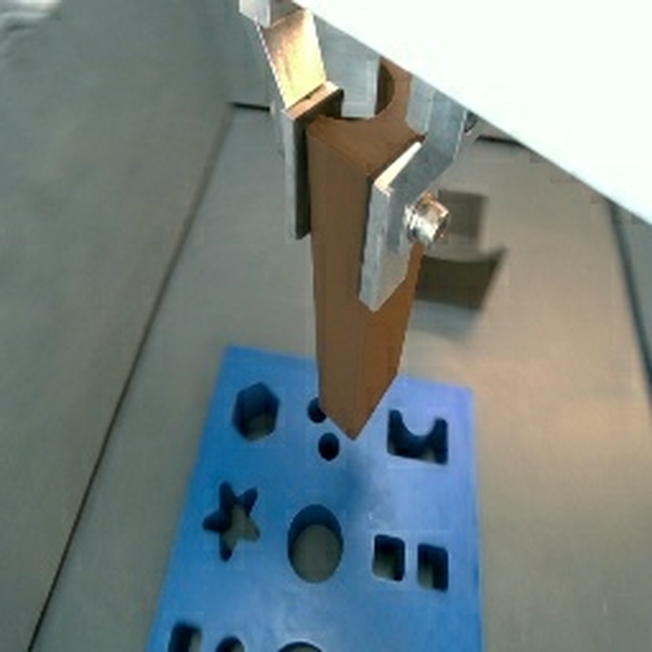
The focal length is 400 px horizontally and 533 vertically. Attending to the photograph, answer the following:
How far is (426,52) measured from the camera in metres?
0.08

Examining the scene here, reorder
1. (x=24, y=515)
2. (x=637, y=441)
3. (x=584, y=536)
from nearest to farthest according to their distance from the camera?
(x=24, y=515)
(x=584, y=536)
(x=637, y=441)

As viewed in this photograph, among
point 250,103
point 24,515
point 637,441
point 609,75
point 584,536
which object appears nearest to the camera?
point 609,75

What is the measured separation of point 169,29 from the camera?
46.8 centimetres

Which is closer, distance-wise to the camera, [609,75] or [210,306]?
[609,75]

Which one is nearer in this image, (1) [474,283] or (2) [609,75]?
(2) [609,75]

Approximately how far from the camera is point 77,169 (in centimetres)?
36.1

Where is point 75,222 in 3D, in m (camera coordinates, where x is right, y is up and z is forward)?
(-0.225, 0.074, 0.366)

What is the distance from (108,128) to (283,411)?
0.27m

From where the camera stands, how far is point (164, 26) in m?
0.46

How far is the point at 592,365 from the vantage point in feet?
1.37

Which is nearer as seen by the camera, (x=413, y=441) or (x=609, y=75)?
(x=609, y=75)

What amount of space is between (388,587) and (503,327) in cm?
25.8

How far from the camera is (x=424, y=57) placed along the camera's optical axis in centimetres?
7.7

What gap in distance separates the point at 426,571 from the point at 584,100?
31.7 cm

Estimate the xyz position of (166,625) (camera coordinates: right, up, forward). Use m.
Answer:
(-0.107, -0.157, 0.279)

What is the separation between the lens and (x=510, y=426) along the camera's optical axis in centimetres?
39.0

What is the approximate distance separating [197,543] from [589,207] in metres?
0.55

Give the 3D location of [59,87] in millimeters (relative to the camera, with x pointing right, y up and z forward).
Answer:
(-220, 154, 336)

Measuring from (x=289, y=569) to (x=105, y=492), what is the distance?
19.1 centimetres

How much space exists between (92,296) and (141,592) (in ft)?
0.69

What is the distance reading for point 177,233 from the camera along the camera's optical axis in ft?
1.61

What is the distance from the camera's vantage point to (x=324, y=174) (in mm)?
133
